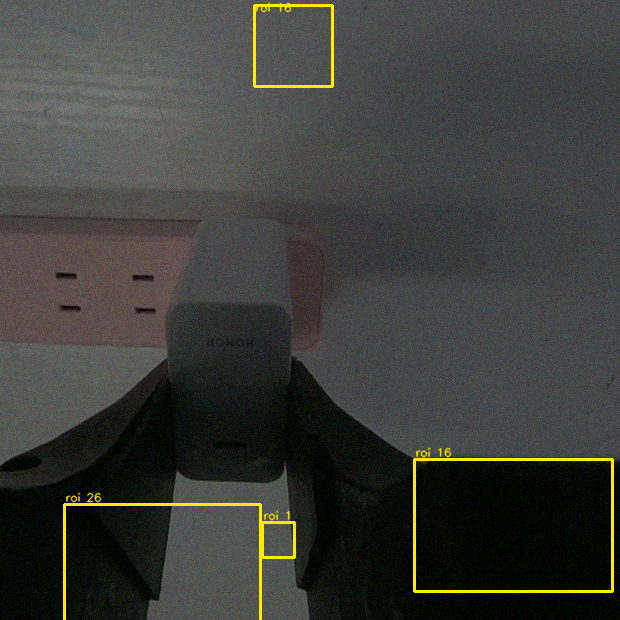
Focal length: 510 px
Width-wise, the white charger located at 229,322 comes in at 2.9 cm.
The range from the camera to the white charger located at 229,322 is 11.6 cm.
